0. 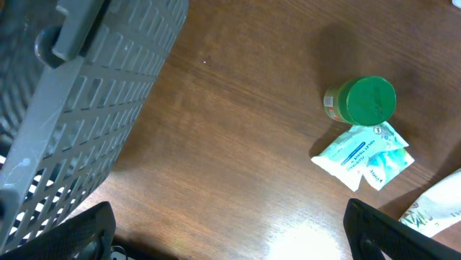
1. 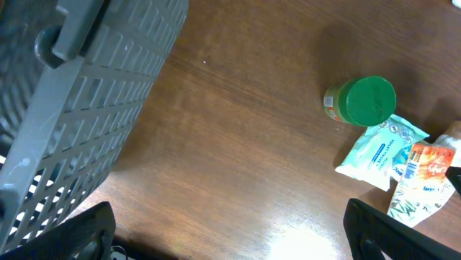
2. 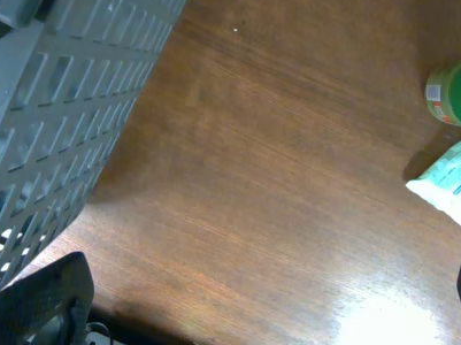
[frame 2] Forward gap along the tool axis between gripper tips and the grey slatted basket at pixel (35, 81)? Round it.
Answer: 9 cm from the fingertips.
